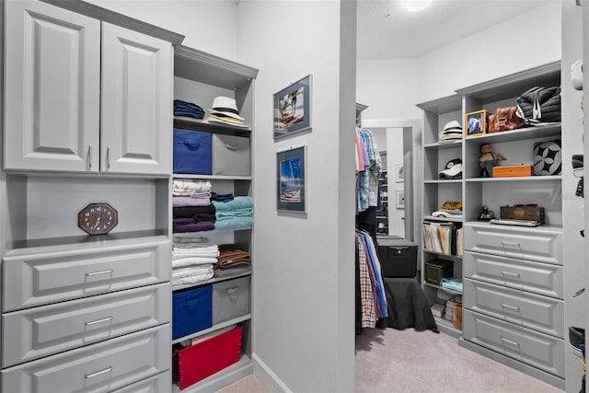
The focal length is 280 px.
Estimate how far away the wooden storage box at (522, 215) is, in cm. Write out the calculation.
Edge pixels: (499, 209), (545, 214)
Physical size ≈ 37.4 cm
Size in pixels = √((545 - 499)² + (214 - 209)²) = 46 px
Depth = focal length × physical size / size in pixels = 280 × 37.4 / 46 = 227.7 cm
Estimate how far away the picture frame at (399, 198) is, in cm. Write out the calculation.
Edge pixels: (400, 190), (400, 209)
Physical size ≈ 20.9 cm
Size in pixels = 209 - 190 = 19 px
Depth = focal length × physical size / size in pixels = 280 × 20.9 / 19 = 308.0 cm
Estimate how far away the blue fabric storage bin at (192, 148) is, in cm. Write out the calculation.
Edge pixels: (192, 130), (192, 174)
Physical size ≈ 28.8 cm
Size in pixels = 174 - 130 = 44 px
Depth = focal length × physical size / size in pixels = 280 × 28.8 / 44 = 183.3 cm
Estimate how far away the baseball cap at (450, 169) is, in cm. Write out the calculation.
Edge pixels: (438, 173), (462, 173)
Physical size ≈ 23.4 cm
Size in pixels = 462 - 438 = 24 px
Depth = focal length × physical size / size in pixels = 280 × 23.4 / 24 = 273.0 cm
